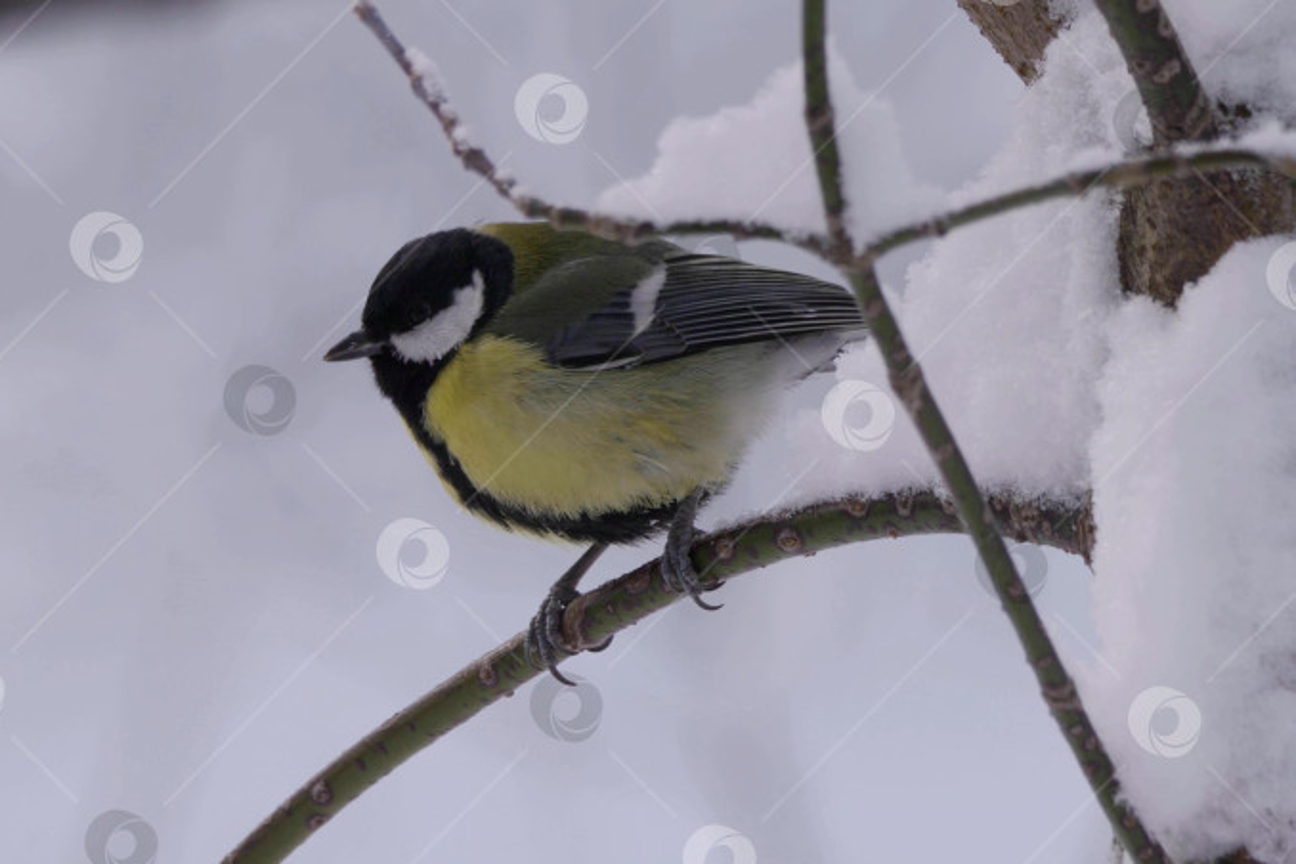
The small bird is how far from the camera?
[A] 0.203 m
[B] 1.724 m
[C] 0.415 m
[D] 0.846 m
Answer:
[C] 0.415 m
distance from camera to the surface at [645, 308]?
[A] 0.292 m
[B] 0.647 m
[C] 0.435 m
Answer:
[C] 0.435 m
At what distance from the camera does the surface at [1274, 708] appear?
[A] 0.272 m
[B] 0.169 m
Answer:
[A] 0.272 m
